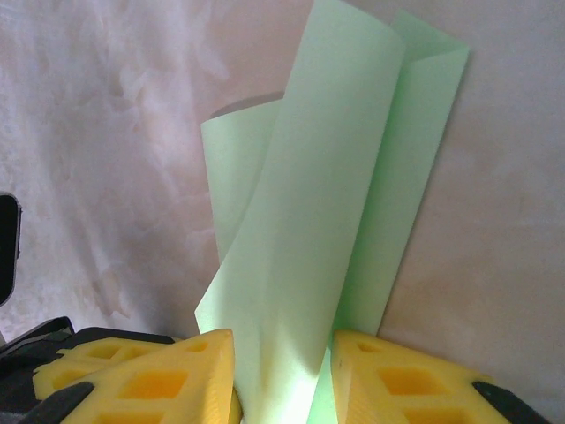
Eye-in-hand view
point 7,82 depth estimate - 26.6 centimeters
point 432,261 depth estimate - 7.4 centimeters
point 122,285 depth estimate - 18.0 centimeters
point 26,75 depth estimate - 23.5 centimeters
